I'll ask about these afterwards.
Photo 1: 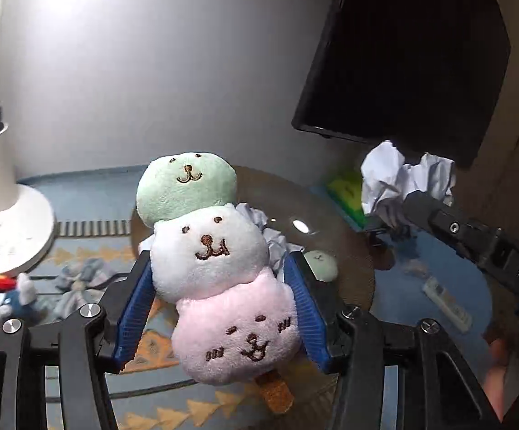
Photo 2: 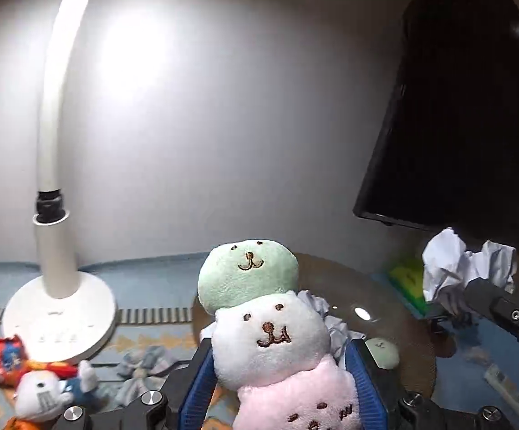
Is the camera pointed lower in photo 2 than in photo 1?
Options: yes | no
no
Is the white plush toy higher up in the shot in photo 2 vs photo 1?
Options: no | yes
no
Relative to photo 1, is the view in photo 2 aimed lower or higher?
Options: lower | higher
higher
